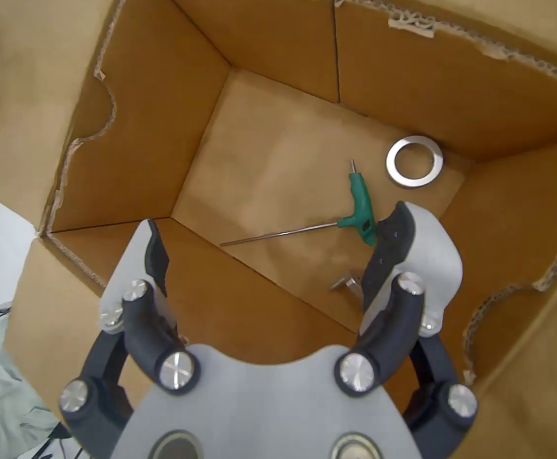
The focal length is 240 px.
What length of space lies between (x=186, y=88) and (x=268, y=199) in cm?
15.3

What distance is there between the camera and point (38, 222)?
0.192m

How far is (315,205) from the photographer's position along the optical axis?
274 millimetres

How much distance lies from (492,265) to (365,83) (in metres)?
0.158

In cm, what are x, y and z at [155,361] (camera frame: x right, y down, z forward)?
(-3.2, 3.5, 6.4)

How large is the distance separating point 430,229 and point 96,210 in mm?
274

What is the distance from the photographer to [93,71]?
159mm

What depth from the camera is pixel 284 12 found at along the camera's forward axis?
5.31 inches

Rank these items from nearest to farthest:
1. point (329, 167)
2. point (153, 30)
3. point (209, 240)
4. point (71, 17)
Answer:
point (71, 17) → point (153, 30) → point (329, 167) → point (209, 240)

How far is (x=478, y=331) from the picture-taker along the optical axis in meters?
0.127

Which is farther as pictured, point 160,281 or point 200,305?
point 200,305

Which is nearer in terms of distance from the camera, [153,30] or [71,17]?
[71,17]

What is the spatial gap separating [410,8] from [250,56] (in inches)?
7.06

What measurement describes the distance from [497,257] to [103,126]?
30.7cm

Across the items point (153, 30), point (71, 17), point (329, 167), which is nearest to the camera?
point (71, 17)

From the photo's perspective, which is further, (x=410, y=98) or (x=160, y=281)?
(x=410, y=98)

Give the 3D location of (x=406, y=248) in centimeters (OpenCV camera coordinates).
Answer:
(4.4, 0.7, 8.1)

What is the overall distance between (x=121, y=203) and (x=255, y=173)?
0.496 feet

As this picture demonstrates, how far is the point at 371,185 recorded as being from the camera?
254 mm

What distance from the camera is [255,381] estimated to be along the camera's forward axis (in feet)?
0.197

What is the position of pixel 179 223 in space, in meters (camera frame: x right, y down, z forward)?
(-0.138, -0.009, 0.328)

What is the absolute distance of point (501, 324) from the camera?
0.381 ft

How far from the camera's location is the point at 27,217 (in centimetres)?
19.3
